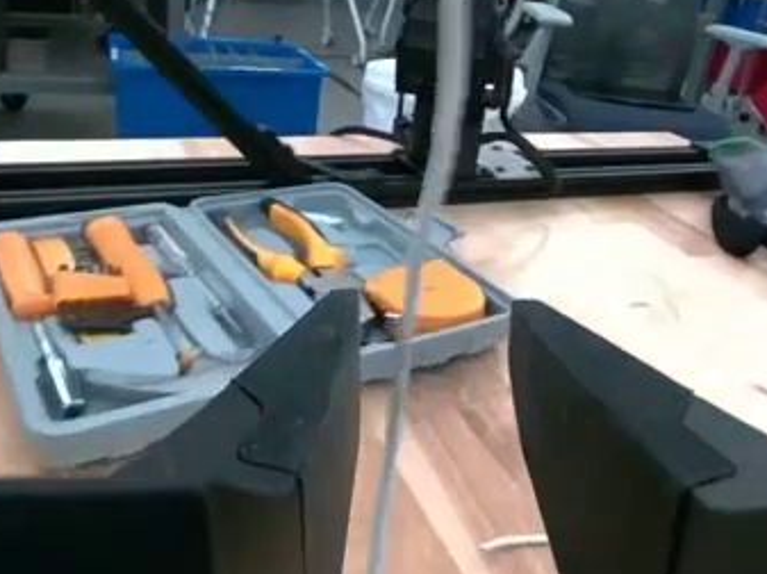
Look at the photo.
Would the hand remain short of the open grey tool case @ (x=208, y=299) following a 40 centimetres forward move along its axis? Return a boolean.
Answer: False
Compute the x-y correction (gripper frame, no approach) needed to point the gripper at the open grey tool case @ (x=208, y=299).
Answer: It's 9.4 centimetres to the left and 12.6 centimetres down.
